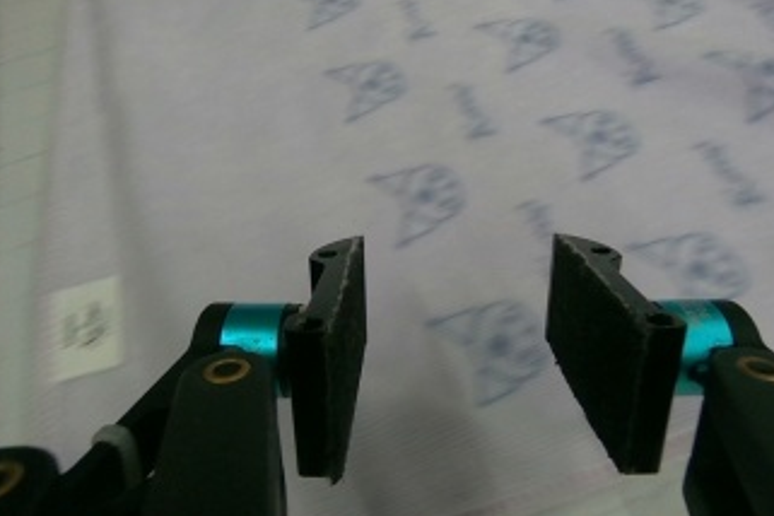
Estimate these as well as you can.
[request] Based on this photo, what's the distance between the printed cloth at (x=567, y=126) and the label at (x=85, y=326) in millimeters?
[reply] About 166 mm
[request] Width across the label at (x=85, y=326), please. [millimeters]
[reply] About 22 mm
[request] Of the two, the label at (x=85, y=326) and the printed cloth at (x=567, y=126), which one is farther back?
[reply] The printed cloth
